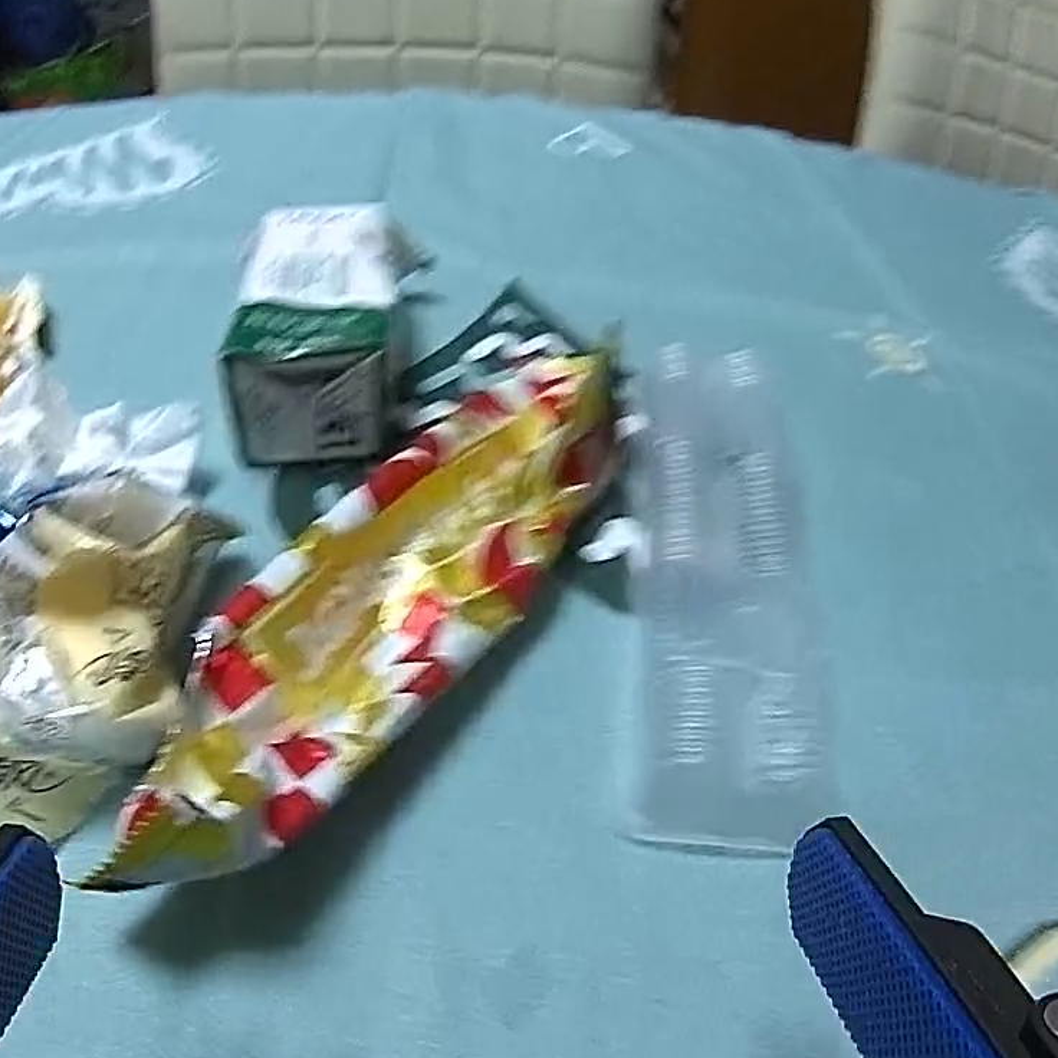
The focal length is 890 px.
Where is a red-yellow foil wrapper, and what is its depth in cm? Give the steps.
Pixel: (429, 562)
Endpoints: (279, 555), (426, 704)
Span in the image = sqrt((426 - 279)^2 + (704 - 555)^2) = 209 px
Real span ≈ 4.6 cm
Depth = focal length * real span / span in the image = 890 * 4.6 / 209 = 19.6 cm
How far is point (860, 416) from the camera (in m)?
0.280
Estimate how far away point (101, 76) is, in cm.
215.3
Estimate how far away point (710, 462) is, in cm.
23.1
